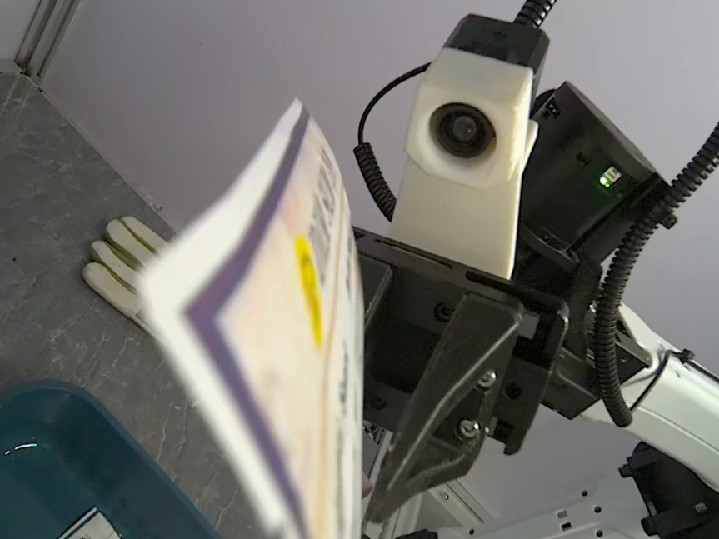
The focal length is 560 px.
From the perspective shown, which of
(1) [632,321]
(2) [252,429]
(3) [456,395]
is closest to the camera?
(2) [252,429]

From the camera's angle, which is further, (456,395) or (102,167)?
(102,167)

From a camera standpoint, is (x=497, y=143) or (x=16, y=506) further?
(x=16, y=506)

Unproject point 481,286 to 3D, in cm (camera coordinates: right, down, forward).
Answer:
(4.2, 0.6, 19.7)

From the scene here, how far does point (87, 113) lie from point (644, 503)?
833 mm

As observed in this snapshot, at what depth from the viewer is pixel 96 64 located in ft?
2.630

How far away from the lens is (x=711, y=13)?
602 mm

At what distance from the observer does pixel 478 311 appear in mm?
182

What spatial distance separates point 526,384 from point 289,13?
63.3 centimetres

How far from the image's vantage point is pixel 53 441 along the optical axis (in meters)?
0.485

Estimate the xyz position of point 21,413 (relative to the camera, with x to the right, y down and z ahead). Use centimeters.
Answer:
(-27.9, 11.1, 45.0)

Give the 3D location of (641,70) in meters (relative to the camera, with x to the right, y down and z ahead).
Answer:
(0.310, -0.205, 0.634)

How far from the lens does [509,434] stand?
20.6 centimetres

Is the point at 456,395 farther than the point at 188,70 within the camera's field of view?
No

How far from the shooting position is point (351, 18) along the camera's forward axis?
2.281 ft

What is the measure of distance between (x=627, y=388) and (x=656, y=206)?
12.2cm

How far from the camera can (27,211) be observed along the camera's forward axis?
636 mm

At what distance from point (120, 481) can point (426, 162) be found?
44.2 cm

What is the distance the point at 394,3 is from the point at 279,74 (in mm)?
168

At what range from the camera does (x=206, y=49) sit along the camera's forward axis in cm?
75.2

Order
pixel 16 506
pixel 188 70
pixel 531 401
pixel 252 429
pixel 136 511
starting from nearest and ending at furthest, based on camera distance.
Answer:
pixel 252 429 < pixel 531 401 < pixel 16 506 < pixel 136 511 < pixel 188 70

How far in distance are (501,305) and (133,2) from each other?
2.492 ft

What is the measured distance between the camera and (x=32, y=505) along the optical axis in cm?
45.3
